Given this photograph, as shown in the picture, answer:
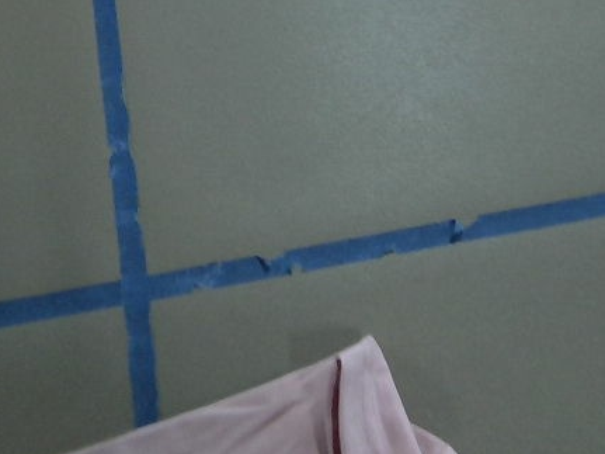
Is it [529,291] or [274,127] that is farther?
[274,127]

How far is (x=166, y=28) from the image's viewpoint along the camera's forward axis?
11.35 inches

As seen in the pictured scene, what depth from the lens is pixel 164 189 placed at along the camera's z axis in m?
0.261

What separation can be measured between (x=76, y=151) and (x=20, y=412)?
10.1 cm

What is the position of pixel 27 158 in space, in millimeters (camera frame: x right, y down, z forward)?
(-110, -28, 265)

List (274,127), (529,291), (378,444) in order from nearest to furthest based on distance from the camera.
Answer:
1. (378,444)
2. (529,291)
3. (274,127)

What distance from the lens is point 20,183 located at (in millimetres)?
261

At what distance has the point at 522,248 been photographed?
25.4cm

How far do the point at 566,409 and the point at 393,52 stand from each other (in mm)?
162

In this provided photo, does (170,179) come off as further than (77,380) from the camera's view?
Yes

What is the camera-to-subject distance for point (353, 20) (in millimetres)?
291

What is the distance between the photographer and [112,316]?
0.799ft

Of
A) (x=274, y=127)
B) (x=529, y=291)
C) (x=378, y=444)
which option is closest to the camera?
(x=378, y=444)

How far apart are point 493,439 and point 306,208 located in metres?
0.109

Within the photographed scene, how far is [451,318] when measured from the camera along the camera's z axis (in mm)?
243

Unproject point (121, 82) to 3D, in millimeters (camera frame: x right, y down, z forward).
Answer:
(-77, -62, 278)

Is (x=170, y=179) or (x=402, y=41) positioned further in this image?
(x=402, y=41)

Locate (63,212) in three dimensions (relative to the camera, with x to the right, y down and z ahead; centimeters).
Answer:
(-9.3, -0.6, 25.7)

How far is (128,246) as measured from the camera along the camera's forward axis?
0.253 metres

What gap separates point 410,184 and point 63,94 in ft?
0.491

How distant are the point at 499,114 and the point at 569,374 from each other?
11.0 cm

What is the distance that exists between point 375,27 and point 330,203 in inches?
3.52

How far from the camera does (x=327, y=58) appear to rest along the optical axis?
28.4 centimetres
